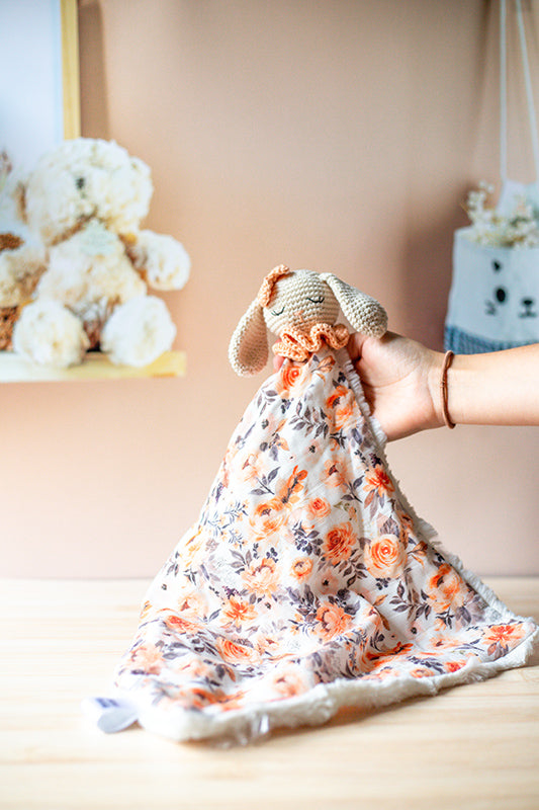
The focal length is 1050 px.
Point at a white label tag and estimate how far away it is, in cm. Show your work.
Pixel: (110, 713)
Edge pixels: (81, 708), (138, 718)
Apparent span = √((138 - 81)² + (718 - 708)²) = 58 px
Physical span ≈ 4.2 cm
Depth = focal length × physical span / apparent span = 1050 × 4.2 / 58 = 76.0 cm
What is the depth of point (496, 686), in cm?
83.1
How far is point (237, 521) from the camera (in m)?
0.904
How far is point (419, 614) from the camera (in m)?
0.895
